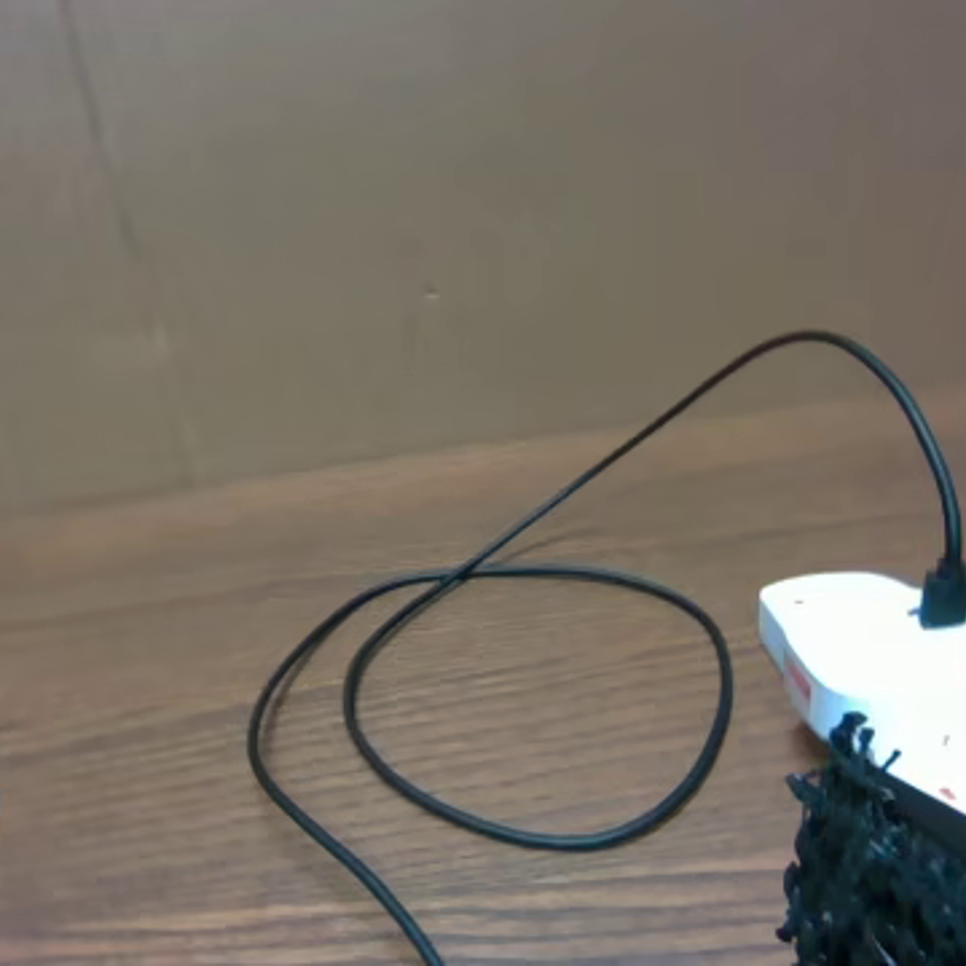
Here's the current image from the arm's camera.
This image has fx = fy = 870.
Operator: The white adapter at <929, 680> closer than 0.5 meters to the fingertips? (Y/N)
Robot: Y.
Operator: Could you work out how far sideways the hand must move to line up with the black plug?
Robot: About 0.183 meters right, I think.
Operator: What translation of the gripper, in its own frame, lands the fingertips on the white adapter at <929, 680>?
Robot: Move 0.174 meters right, 0.104 meters down and 0.157 meters forward.
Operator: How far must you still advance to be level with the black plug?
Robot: Close to 0.173 meters.
